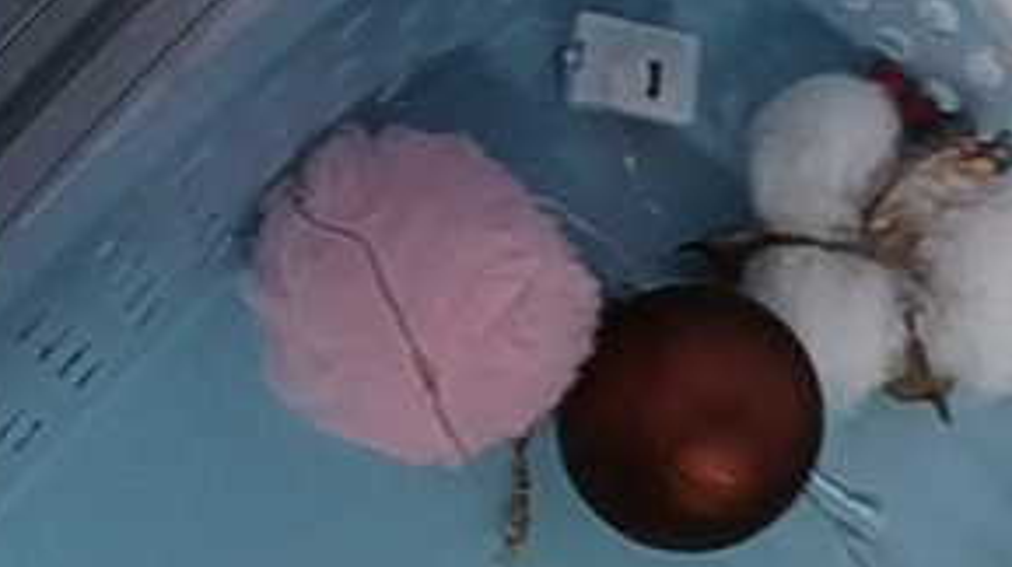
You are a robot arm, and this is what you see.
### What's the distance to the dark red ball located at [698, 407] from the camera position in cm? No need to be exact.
It's about 20cm away.

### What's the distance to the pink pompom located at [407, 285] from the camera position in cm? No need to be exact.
It's about 18cm away.

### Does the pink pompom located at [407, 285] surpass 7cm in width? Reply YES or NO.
NO

